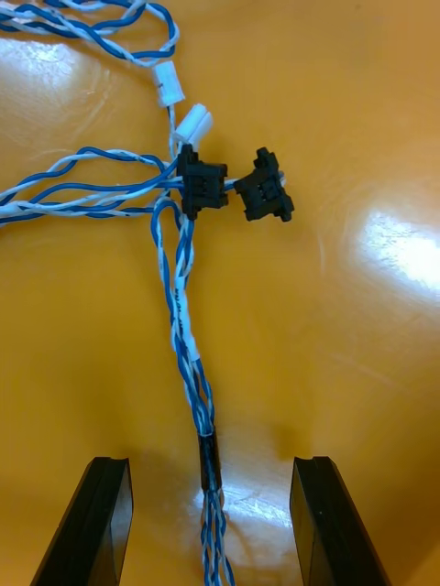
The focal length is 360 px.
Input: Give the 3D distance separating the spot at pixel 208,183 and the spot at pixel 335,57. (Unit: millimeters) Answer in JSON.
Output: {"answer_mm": 44}
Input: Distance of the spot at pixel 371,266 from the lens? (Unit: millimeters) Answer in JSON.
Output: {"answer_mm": 96}
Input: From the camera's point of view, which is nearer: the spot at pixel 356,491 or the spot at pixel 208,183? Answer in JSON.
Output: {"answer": "spot at pixel 208,183"}
